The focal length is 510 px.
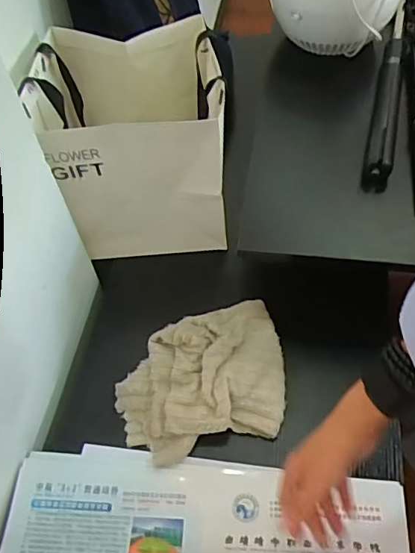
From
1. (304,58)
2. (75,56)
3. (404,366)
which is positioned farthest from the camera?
(304,58)

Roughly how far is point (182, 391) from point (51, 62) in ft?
1.58

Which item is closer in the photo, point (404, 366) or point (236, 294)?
point (404, 366)

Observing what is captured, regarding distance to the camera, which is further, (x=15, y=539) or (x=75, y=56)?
(x=75, y=56)

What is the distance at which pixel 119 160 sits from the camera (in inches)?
24.13

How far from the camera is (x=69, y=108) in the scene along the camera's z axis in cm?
77.3

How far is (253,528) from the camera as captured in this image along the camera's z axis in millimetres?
527

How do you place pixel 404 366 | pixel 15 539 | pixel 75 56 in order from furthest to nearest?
pixel 75 56
pixel 15 539
pixel 404 366

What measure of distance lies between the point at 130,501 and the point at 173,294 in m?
0.33

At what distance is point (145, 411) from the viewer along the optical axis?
0.61 m

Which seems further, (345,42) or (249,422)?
(345,42)

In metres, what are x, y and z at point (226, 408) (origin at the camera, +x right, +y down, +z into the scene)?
(0.022, 0.149, 0.577)

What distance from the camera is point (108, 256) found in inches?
29.21

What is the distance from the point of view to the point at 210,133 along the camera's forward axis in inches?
23.06

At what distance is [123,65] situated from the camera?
71.4 cm

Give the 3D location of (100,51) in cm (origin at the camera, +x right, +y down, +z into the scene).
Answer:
(-14.7, -30.9, 70.3)

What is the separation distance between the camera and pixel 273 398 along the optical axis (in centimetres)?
59.5

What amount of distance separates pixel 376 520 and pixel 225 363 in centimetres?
23.0

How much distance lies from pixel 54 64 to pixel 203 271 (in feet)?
1.18

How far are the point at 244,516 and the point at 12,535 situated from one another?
0.794 feet

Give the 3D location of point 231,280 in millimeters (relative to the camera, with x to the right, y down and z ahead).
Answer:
(36, 6, 774)

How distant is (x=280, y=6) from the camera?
0.76m

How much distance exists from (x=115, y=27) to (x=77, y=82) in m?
0.10
